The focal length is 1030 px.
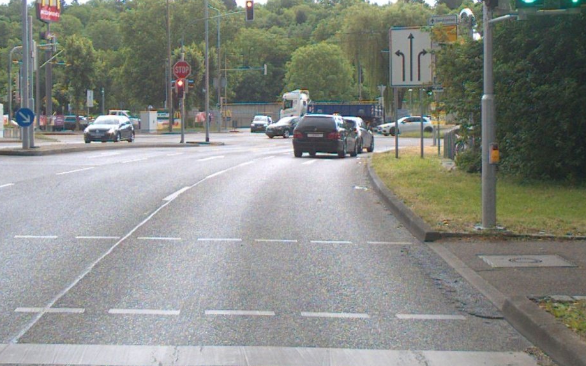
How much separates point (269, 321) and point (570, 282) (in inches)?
121

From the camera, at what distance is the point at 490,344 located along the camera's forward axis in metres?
7.02

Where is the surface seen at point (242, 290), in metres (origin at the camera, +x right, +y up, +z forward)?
(-0.42, -0.84, 8.54)

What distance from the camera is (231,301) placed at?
8.11m

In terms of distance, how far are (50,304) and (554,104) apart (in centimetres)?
1316

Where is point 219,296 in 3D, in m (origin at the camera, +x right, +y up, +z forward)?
(-0.59, -0.87, 8.38)

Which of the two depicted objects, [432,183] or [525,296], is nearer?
[525,296]

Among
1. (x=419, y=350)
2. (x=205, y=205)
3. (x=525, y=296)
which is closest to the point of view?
(x=419, y=350)

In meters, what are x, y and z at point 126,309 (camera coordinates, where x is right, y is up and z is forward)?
(-1.24, -0.90, 7.72)

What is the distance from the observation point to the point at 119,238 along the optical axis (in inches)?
461

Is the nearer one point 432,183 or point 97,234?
point 97,234

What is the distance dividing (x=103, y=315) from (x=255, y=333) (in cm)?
125

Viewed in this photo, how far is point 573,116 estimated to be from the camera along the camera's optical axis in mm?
19747

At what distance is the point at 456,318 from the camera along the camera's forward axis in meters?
7.76

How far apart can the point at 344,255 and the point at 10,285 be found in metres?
3.65

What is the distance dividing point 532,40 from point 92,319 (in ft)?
51.4

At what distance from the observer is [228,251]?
10.8m

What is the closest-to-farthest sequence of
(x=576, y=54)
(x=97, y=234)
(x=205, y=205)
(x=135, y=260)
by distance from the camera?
(x=135, y=260), (x=97, y=234), (x=205, y=205), (x=576, y=54)

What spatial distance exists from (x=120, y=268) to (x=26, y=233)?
274cm

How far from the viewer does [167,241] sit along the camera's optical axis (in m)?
11.5

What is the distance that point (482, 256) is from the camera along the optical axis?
10.6 metres

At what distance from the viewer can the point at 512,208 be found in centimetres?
1476

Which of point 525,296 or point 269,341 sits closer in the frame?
point 269,341
